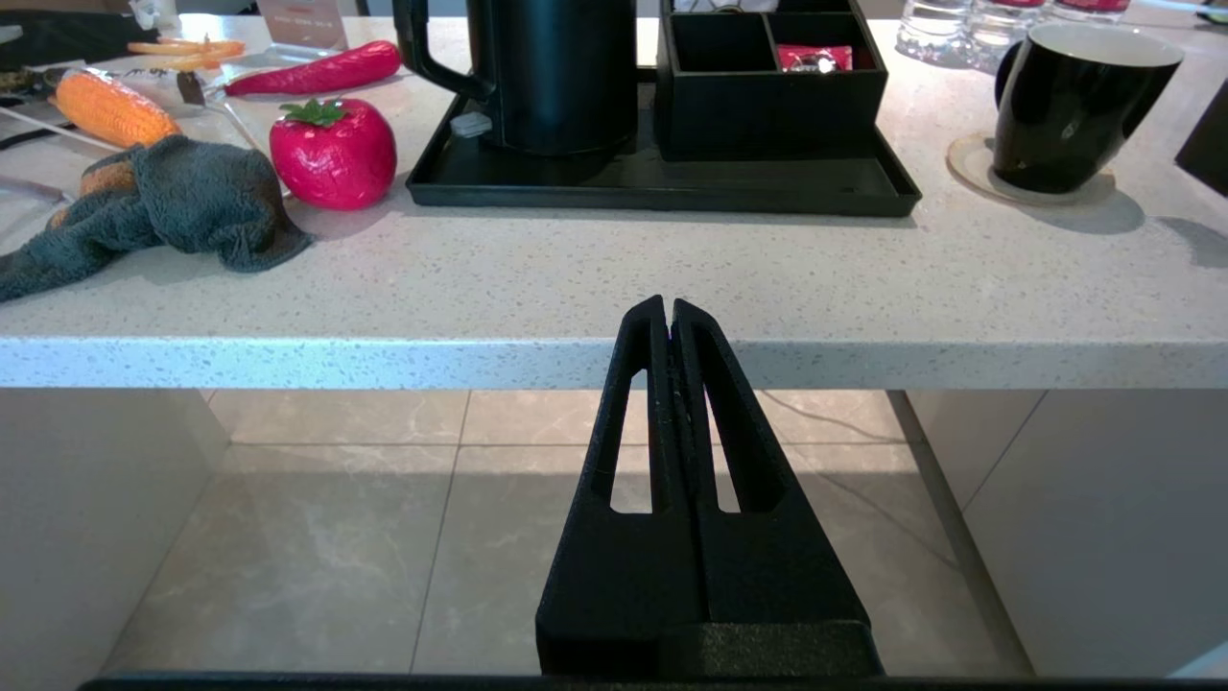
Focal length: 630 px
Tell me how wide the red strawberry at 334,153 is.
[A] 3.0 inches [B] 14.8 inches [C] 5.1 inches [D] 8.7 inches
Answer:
A
